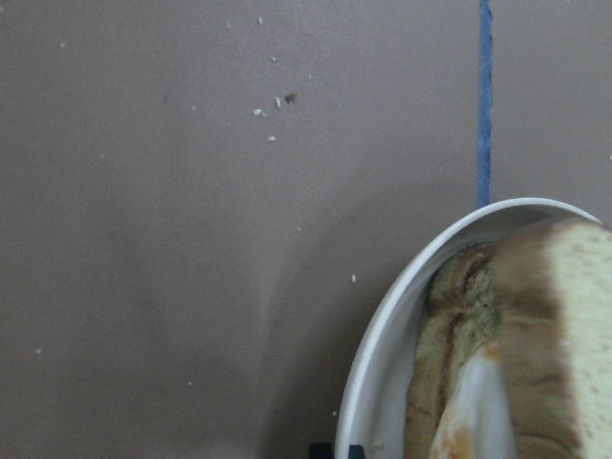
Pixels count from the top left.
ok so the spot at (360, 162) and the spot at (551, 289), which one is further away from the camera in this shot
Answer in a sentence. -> The more distant is the spot at (360, 162).
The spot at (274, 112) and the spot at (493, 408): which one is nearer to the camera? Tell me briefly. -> Closer: the spot at (493, 408)
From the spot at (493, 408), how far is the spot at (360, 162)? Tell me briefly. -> Roughly 10.7 cm.
